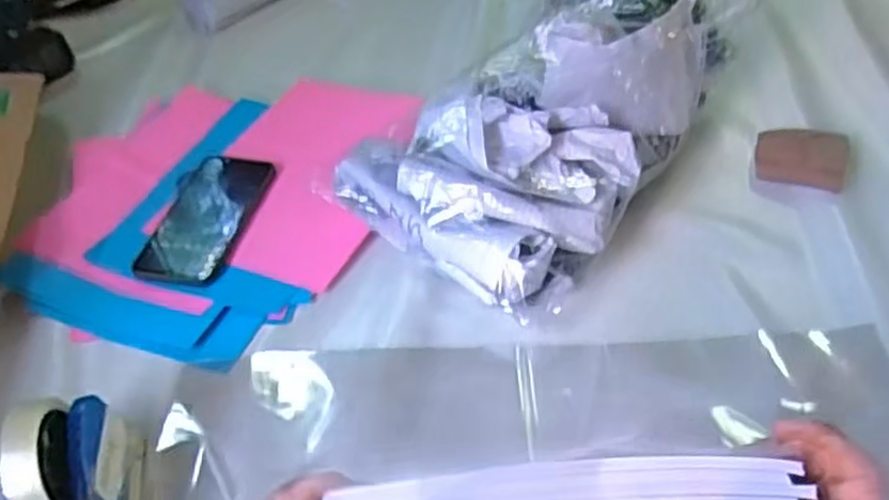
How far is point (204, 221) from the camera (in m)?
0.76
